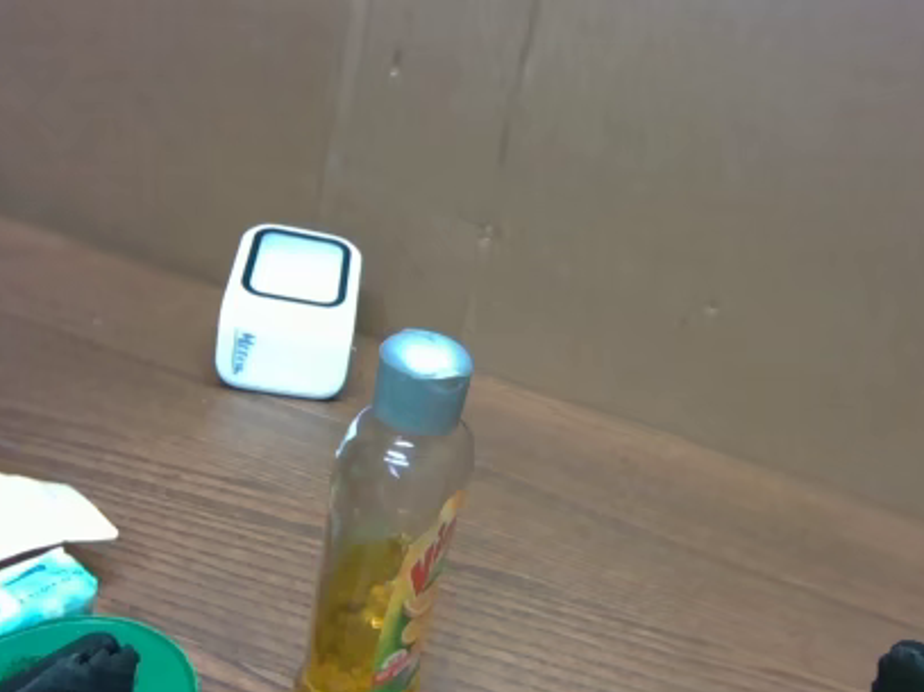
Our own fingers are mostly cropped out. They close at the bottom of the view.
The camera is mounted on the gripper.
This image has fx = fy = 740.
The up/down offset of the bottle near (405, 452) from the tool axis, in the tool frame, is 0.04 metres down.
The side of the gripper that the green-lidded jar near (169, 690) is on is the left.
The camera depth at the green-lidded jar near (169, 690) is 0.19 metres.
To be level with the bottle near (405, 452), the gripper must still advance 0.14 metres.
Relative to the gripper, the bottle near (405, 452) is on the left.
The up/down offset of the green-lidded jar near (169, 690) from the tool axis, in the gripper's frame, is 0.08 metres down.
